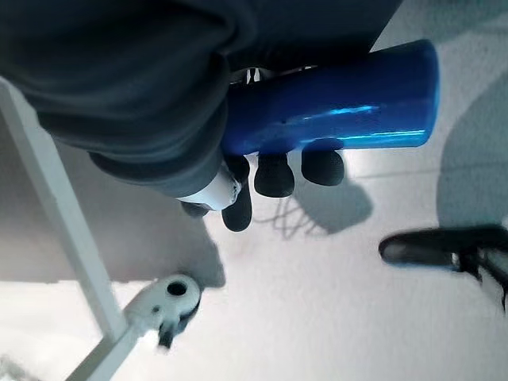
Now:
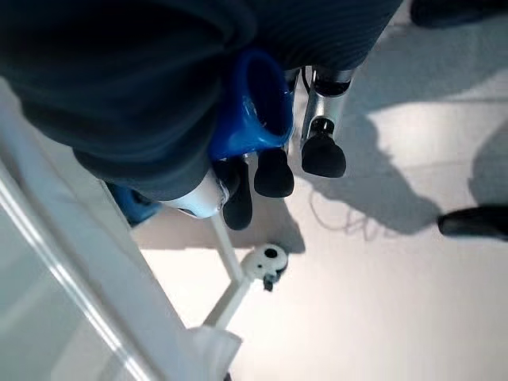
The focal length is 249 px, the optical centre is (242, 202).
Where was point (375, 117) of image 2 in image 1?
hidden
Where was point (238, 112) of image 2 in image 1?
moved
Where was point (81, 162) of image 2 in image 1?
on the gripper
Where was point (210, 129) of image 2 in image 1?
on the gripper
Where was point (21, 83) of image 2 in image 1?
on the gripper
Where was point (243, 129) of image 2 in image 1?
moved
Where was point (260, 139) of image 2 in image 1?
moved
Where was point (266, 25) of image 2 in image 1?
on the gripper
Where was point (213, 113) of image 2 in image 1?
on the gripper
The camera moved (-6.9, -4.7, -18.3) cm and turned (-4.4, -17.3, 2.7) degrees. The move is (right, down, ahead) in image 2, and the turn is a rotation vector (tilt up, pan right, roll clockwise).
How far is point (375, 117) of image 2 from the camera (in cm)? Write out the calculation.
Match in image 1: hidden, so can't triangulate
Depth by eye: about 48.7 cm
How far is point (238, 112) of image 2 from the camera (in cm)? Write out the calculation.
Match in image 1: it moved, so can't triangulate
Depth by eye: about 7.5 cm
